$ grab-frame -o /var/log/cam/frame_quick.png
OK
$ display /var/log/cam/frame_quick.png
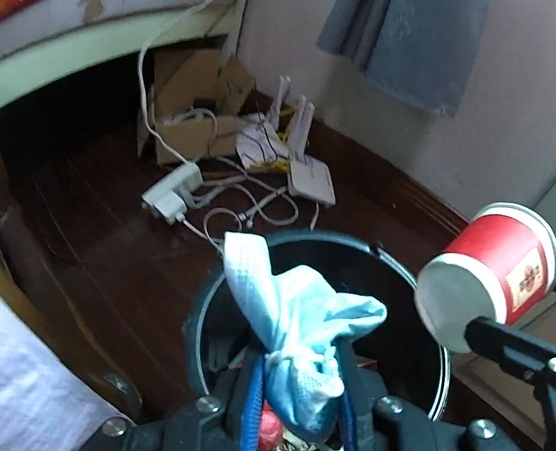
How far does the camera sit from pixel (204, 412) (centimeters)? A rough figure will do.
7
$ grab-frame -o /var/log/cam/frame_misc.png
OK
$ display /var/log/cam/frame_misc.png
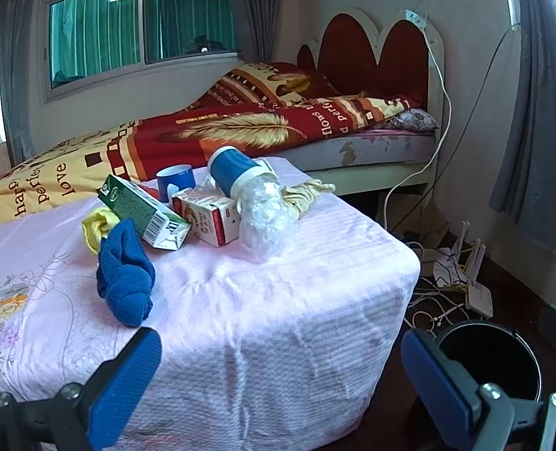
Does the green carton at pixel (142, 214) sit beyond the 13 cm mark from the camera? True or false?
True.
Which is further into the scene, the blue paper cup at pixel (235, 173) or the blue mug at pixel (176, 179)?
blue mug
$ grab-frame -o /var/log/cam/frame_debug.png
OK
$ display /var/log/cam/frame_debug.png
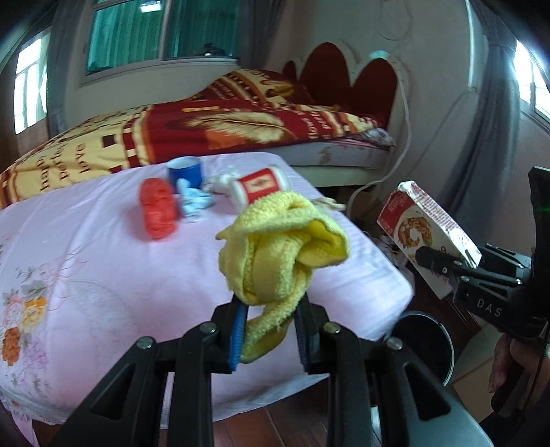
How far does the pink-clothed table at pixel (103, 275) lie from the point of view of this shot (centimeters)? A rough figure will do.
20
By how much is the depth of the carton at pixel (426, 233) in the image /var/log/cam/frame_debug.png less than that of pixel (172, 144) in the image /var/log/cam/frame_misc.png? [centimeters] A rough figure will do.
54
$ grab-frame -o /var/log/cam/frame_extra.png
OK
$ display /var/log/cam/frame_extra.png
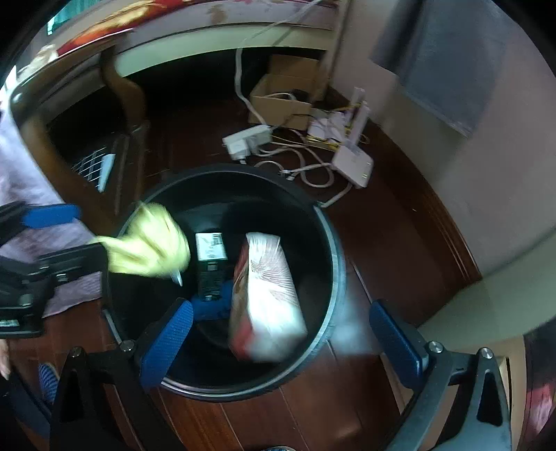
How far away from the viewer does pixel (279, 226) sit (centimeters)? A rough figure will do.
28
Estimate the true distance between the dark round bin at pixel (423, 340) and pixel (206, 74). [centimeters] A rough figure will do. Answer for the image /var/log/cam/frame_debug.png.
226
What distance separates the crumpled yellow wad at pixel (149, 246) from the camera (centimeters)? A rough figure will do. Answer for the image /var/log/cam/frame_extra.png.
19
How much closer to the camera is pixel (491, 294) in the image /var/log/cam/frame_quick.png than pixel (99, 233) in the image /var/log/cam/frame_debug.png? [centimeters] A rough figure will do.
15
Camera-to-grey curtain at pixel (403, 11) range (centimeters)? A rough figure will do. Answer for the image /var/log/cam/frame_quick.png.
40
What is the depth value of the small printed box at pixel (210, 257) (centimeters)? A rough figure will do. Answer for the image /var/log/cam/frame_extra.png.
26
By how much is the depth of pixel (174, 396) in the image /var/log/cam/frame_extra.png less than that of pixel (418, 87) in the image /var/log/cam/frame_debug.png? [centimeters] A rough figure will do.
34
